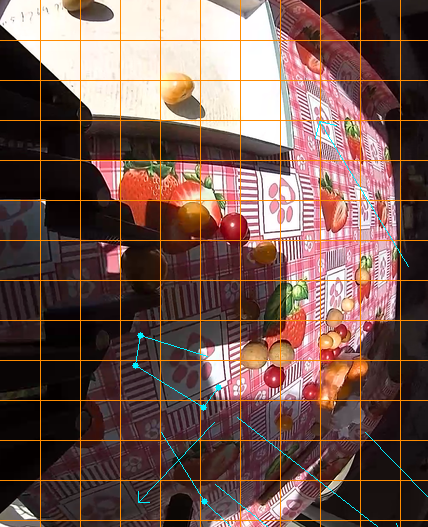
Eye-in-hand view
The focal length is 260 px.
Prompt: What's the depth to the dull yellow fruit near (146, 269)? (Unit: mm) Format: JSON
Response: {"result_mm": 113}

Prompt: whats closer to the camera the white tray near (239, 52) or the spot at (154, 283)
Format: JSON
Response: {"result": "spot at (154, 283)"}

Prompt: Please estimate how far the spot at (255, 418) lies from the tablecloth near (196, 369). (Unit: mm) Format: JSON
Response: {"result_mm": 116}

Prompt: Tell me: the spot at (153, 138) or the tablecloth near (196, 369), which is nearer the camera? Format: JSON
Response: {"result": "spot at (153, 138)"}

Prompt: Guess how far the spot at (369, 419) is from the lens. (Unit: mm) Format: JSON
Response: {"result_mm": 464}

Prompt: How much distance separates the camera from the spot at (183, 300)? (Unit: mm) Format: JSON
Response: {"result_mm": 193}

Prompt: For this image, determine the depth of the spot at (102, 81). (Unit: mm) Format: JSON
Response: {"result_mm": 136}

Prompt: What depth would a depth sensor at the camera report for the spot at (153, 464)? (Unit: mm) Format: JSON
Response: {"result_mm": 177}

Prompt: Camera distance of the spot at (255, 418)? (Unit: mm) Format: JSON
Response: {"result_mm": 254}

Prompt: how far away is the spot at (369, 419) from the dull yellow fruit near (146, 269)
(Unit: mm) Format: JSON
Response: {"result_mm": 642}

